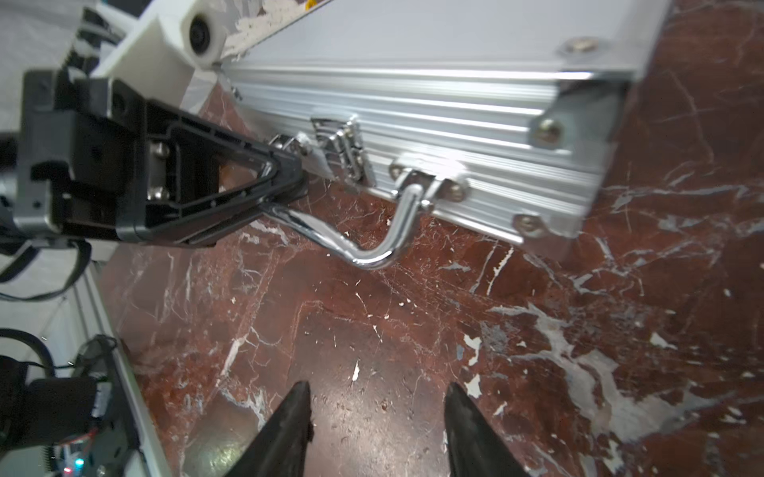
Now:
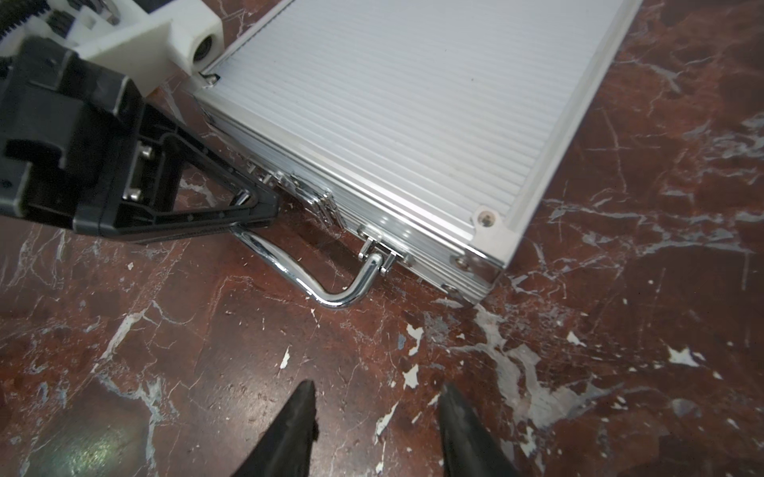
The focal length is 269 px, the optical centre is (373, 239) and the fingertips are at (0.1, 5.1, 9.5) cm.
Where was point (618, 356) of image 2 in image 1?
[725, 359]
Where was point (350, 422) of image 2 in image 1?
[419, 431]
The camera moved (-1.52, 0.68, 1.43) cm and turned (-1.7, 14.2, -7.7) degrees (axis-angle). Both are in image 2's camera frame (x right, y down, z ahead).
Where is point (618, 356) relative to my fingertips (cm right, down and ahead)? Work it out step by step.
Same point in image 1: (725, 359)
Lens distortion: small
Corrected for the turn = (725, 359) rotated by (1.7, -14.2, 7.7) degrees = (571, 356)
Disparity in x = 571 - 618 = -47 px
Pixels from centre = 571 - 373 = 198 px
Depth = (focal length · move right - pixels from centre · move ahead) / disparity = (269 · (-1.52) - 198 · 1.43) / (-47) = (-408.88 - 283.14) / (-47) = -692.02 / (-47) = 14.7 cm
Right of the camera ≈ 13.5 cm
Down from the camera ≈ 6.0 cm
From the fingertips = (right, down, depth) - fingertips = (13.5, 6.0, 14.7) - (0.1, 5.1, 9.5) = (13.4, 0.9, 5.2) cm
Between the fingers? no
